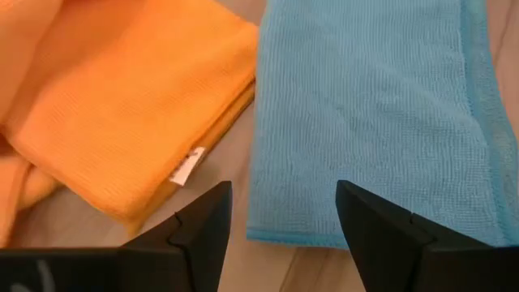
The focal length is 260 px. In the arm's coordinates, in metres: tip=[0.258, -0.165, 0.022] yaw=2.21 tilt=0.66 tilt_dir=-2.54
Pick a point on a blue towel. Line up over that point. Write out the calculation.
Blue towel: pixel (381, 116)
Going straight down, the gripper lands at: (278, 202)
Offset right in the picture ~ 0.062 m
Offset up in the picture ~ 0.050 m
Picture right, in the arm's axes = (cos(yaw), sin(yaw)) = (cos(2.21), sin(2.21)) = (-0.597, 0.803)
Picture up, in the arm's axes = (-sin(yaw), cos(yaw)) = (-0.803, -0.597)
Move = offset right * picture right + offset up * picture up = 0.062 * (-0.597, 0.803) + 0.050 * (-0.803, -0.597) = (-0.077, 0.020) m
Goal = tip + move = (0.258, -0.165) + (-0.077, 0.020) = (0.181, -0.145) m
Distance to move = sqrt((-0.077)**2 + 0.020**2) = 0.080 m
Already lined up (within 0.02 m)? 0.080 >= 0.02, so no
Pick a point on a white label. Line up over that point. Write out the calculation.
White label: pixel (179, 177)
Going straight down, the gripper lands at: (278, 202)
Offset right in the picture ~ -0.052 m
Offset up in the picture ~ 0.012 m
Picture right, in the arm's axes = (cos(yaw), sin(yaw)) = (cos(2.21), sin(2.21)) = (-0.597, 0.803)
Picture up, in the arm's axes = (-sin(yaw), cos(yaw)) = (-0.803, -0.597)
Move = offset right * picture right + offset up * picture up = -0.052 * (-0.597, 0.803) + 0.012 * (-0.803, -0.597) = (0.021, -0.049) m
Goal = tip + move = (0.258, -0.165) + (0.021, -0.049) = (0.279, -0.214) m
Distance to move = sqrt(0.021**2 + (-0.049)**2) = 0.053 m
Already lined up (within 0.02 m)? 0.053 >= 0.02, so no
